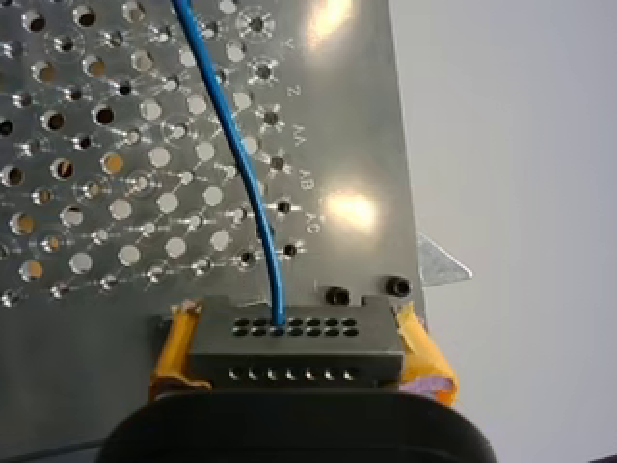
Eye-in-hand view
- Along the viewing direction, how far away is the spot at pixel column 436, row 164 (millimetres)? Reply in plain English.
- From the viewpoint of this photo, the spot at pixel column 436, row 164 is 301 mm away.
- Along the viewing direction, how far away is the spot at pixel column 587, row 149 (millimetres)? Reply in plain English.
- From the viewpoint of this photo, the spot at pixel column 587, row 149 is 324 mm away.
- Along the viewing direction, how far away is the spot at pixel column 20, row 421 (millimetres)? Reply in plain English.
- From the viewpoint of this photo, the spot at pixel column 20, row 421 is 242 mm away.
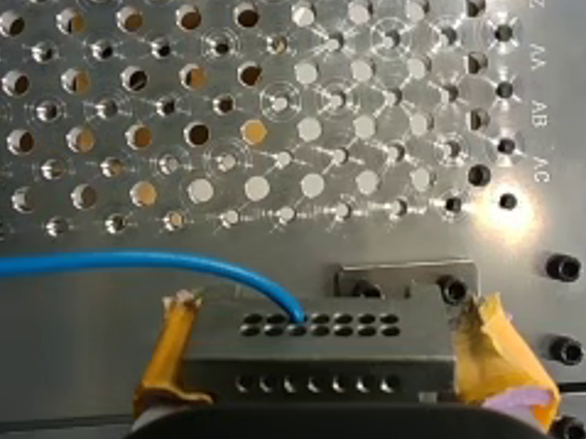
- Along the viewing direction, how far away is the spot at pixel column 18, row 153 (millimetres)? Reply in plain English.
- From the viewpoint of this photo, the spot at pixel column 18, row 153 is 260 mm away.
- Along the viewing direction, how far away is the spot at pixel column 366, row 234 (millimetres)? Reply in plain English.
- From the viewpoint of this photo, the spot at pixel column 366, row 234 is 264 mm away.
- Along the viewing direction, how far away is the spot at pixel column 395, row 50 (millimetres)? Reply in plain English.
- From the viewpoint of this photo, the spot at pixel column 395, row 50 is 260 mm away.
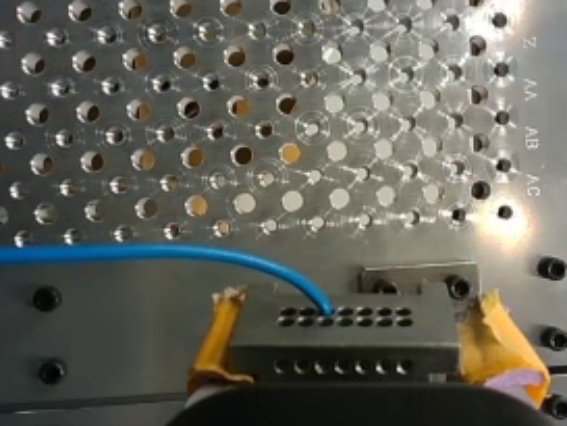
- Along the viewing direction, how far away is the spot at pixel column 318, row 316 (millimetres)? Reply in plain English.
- From the viewpoint of this photo, the spot at pixel column 318, row 316 is 114 mm away.
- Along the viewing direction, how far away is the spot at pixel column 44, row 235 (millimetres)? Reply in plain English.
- From the viewpoint of this photo, the spot at pixel column 44, row 235 is 268 mm away.
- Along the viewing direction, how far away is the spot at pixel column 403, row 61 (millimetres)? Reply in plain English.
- From the viewpoint of this photo, the spot at pixel column 403, row 61 is 259 mm away.
